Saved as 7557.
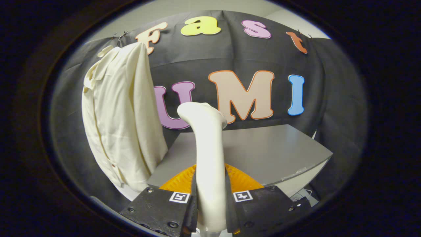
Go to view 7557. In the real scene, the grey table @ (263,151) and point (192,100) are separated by 42.3cm, point to point.
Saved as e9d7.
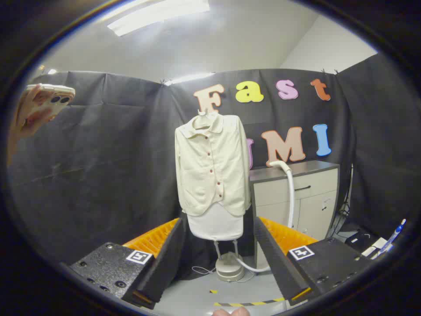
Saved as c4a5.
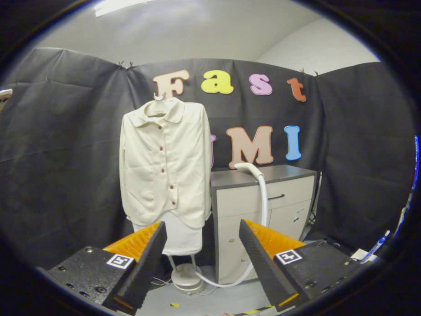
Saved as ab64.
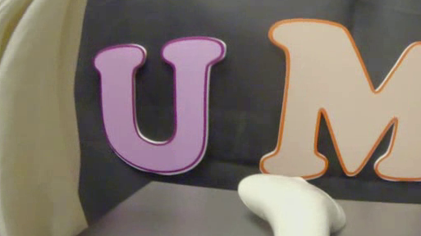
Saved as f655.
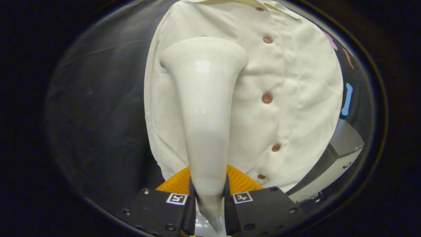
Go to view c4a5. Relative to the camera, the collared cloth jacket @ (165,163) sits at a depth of 60.0cm.
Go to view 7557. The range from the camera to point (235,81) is 49.8cm.
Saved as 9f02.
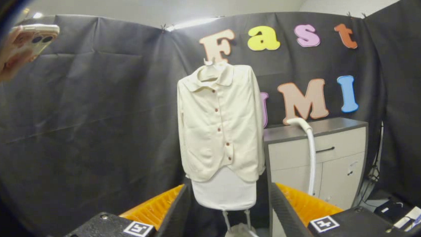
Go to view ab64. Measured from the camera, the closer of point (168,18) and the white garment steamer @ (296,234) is the white garment steamer @ (296,234).
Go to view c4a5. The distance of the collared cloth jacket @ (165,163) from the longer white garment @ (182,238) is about 40.1cm.
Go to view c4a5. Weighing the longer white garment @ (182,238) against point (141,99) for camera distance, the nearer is the longer white garment @ (182,238).
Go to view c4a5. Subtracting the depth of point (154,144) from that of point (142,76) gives 27.8cm.
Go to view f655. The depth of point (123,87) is 25.0cm.
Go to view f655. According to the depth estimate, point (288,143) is 14.9cm from the camera.
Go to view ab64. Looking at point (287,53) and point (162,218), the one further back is point (287,53).
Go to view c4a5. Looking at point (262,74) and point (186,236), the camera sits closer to point (186,236).
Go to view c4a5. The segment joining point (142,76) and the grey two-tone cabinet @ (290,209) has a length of 137.1cm.
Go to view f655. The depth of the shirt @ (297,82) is 12.1cm.
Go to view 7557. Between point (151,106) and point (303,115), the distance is 85.3cm.
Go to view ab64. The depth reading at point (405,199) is 39.8cm.
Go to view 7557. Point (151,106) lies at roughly 23.8cm from the camera.
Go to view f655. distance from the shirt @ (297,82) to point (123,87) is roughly 42.0cm
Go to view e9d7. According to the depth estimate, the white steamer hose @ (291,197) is 57.4cm from the camera.
